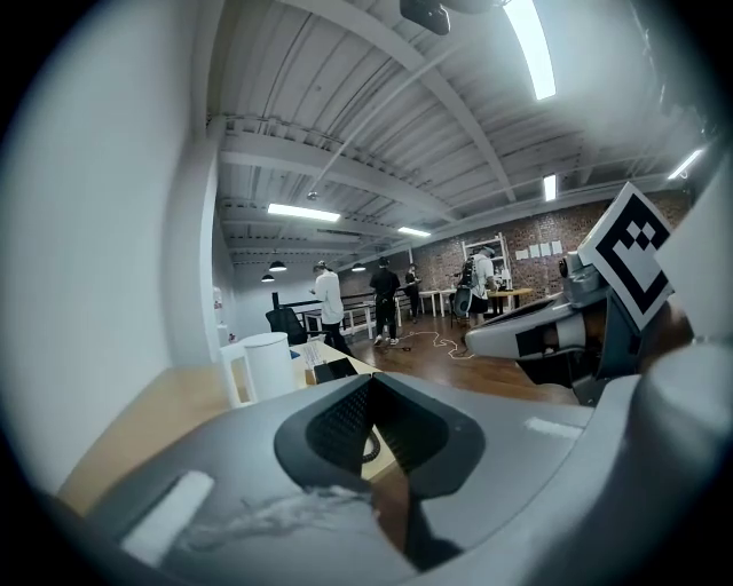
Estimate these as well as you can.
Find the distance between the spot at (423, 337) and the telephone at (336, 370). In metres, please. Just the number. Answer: 3.07
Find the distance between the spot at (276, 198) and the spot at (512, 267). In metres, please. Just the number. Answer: 5.50
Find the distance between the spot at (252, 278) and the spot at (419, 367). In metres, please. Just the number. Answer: 4.92
